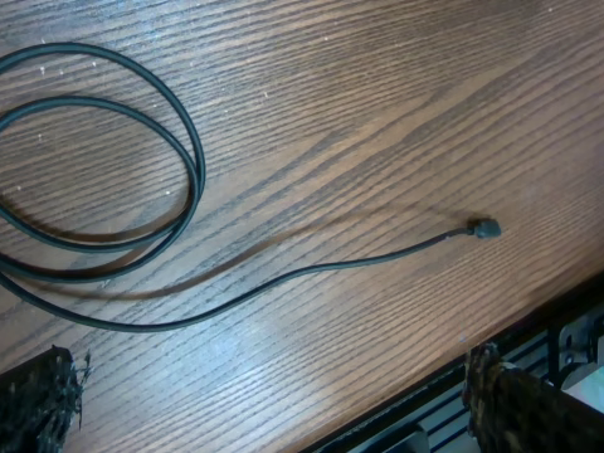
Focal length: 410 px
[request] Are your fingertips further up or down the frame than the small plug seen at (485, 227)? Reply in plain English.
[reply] In the frame, the fingertips appear further down.
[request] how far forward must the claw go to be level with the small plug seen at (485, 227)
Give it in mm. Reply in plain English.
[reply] The forward distance from the fingertips along the gripper's axis to the small plug seen at (485, 227) is 180 mm.
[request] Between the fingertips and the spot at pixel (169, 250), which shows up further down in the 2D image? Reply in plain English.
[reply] In the 2D image, the fingertips appear further down.
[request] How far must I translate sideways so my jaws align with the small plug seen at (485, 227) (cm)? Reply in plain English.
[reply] The side-to-side move that centers the gripper on the small plug seen at (485, 227) is 14.2 cm to the right.
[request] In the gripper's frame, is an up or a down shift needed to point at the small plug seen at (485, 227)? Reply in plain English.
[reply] In the end effector's frame, the vertical direction toward the small plug seen at (485, 227) is down.
